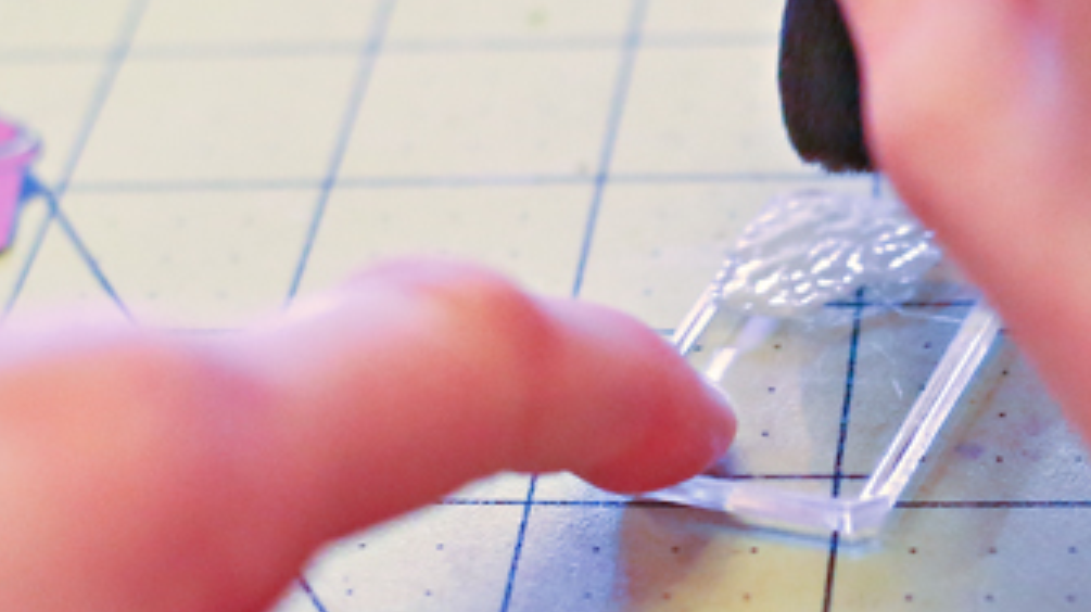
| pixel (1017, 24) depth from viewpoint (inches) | 9.8 |
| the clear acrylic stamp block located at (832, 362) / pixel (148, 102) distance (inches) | 3.3 |
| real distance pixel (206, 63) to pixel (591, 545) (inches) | 3.4 |
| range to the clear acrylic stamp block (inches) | 11.9 |
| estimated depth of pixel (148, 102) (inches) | 13.6 |
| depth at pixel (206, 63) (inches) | 13.8 |
